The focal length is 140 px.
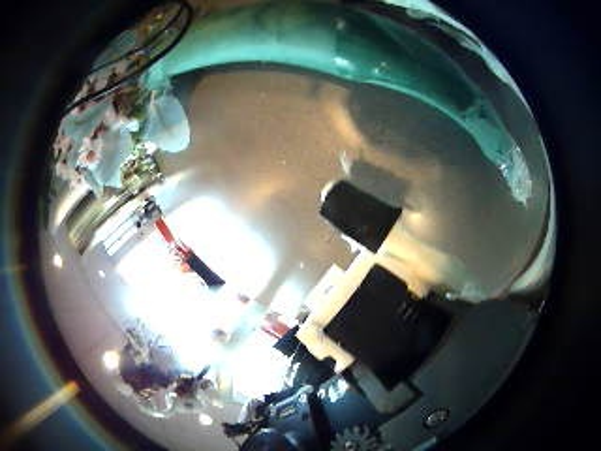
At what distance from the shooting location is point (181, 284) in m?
2.089

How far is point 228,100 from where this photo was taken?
0.263 ft

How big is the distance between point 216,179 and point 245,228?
0.066 meters

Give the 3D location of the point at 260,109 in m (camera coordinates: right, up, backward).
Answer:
(-0.024, 0.075, -0.077)

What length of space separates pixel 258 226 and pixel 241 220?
0.026 meters

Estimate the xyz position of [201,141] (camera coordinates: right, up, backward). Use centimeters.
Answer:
(-9.8, 8.3, -11.8)

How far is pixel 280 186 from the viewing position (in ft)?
0.353

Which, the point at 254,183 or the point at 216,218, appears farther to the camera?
the point at 216,218

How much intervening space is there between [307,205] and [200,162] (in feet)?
0.448

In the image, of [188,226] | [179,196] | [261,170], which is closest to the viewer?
[261,170]

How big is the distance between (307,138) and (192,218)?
0.931 feet

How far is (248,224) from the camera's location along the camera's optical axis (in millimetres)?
159

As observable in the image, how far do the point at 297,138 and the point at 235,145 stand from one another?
0.057 meters

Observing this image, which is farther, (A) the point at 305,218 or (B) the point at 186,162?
(B) the point at 186,162

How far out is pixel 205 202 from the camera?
18.1 cm

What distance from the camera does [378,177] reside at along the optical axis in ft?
0.234

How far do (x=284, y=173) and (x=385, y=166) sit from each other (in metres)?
0.066

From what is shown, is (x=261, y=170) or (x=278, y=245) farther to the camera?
(x=278, y=245)

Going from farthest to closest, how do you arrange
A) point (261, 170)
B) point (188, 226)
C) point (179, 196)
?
point (188, 226)
point (179, 196)
point (261, 170)

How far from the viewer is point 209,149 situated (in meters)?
0.119

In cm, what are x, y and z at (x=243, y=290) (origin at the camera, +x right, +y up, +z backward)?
(-16.0, -20.9, -39.1)

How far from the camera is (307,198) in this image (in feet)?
0.337

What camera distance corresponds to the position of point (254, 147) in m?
0.097
